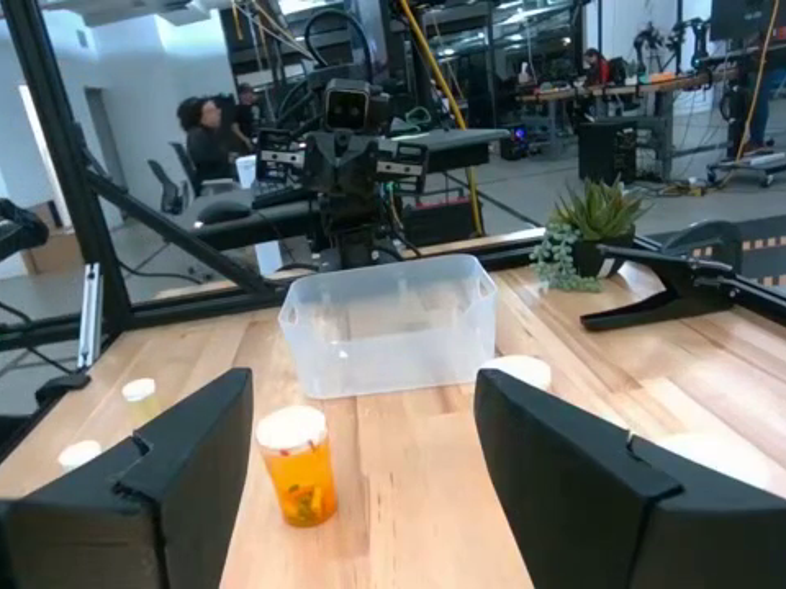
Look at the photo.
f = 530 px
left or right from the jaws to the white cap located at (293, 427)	Left
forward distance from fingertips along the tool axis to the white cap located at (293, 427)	8 in
